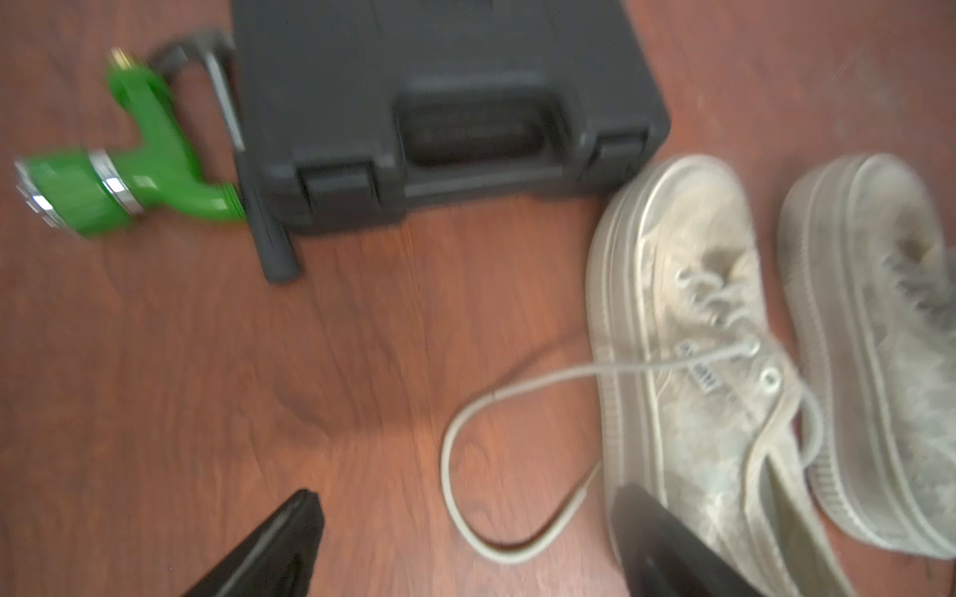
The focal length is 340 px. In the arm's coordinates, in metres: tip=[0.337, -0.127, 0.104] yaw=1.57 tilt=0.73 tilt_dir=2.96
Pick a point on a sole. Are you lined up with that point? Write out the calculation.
Sole: at (858, 479)
Spot straight below the gripper: (444, 448)
Gap right in the image ≈ 0.250 m
Gap up in the image ≈ -0.021 m
Image right, in the arm's axes = (cos(yaw), sin(yaw)) = (cos(1.57), sin(1.57)) = (0.001, 1.000)
Image up, in the arm's axes = (-sin(yaw), cos(yaw)) = (-1.000, 0.001)
Move = gap right · image right + gap up · image up = 0.250 · (0.001, 1.000) + (-0.021) · (-1.000, 0.001) = (0.021, 0.250) m
Target = tip + move = (0.337, -0.127) + (0.021, 0.250) = (0.358, 0.123) m
Length of the move = √(0.021² + 0.250²) = 0.251 m
Lined up (within 0.02 m)? 0.251 ≥ 0.02, so no
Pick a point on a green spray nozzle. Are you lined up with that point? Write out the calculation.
Green spray nozzle: at (87, 191)
Spot straight below the gripper: (444, 448)
Gap right in the image ≈ -0.180 m
Gap up in the image ≈ 0.120 m
Image right, in the arm's axes = (cos(yaw), sin(yaw)) = (cos(1.57), sin(1.57)) = (0.001, 1.000)
Image up, in the arm's axes = (-sin(yaw), cos(yaw)) = (-1.000, 0.001)
Move = gap right · image right + gap up · image up = -0.180 · (0.001, 1.000) + 0.120 · (-1.000, 0.001) = (-0.120, -0.180) m
Target = tip + move = (0.337, -0.127) + (-0.120, -0.180) = (0.217, -0.307) m
Length of the move = √((-0.120)² + (-0.180)²) = 0.216 m
Lined up (within 0.02 m)? 0.216 ≥ 0.02, so no
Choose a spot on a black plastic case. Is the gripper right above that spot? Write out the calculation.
Black plastic case: at (410, 104)
Spot straight below the gripper: (444, 448)
Gap right in the image ≈ -0.024 m
Gap up in the image ≈ 0.166 m
Image right, in the arm's axes = (cos(yaw), sin(yaw)) = (cos(1.57), sin(1.57)) = (0.001, 1.000)
Image up, in the arm's axes = (-sin(yaw), cos(yaw)) = (-1.000, 0.001)
Move = gap right · image right + gap up · image up = -0.024 · (0.001, 1.000) + 0.166 · (-1.000, 0.001) = (-0.166, -0.024) m
Target = tip + move = (0.337, -0.127) + (-0.166, -0.024) = (0.171, -0.151) m
Length of the move = √((-0.166)² + (-0.024)²) = 0.168 m
Lined up (within 0.02 m)? 0.168 ≥ 0.02, so no
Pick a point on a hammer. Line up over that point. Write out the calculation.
Hammer: at (207, 46)
Spot straight below the gripper: (444, 448)
Gap right in the image ≈ -0.155 m
Gap up in the image ≈ 0.231 m
Image right, in the arm's axes = (cos(yaw), sin(yaw)) = (cos(1.57), sin(1.57)) = (0.001, 1.000)
Image up, in the arm's axes = (-sin(yaw), cos(yaw)) = (-1.000, 0.001)
Move = gap right · image right + gap up · image up = -0.155 · (0.001, 1.000) + 0.231 · (-1.000, 0.001) = (-0.231, -0.155) m
Target = tip + move = (0.337, -0.127) + (-0.231, -0.155) = (0.106, -0.282) m
Length of the move = √((-0.231)² + (-0.155)²) = 0.278 m
Lined up before the move (within 0.02 m)? 0.278 ≥ 0.02, so no
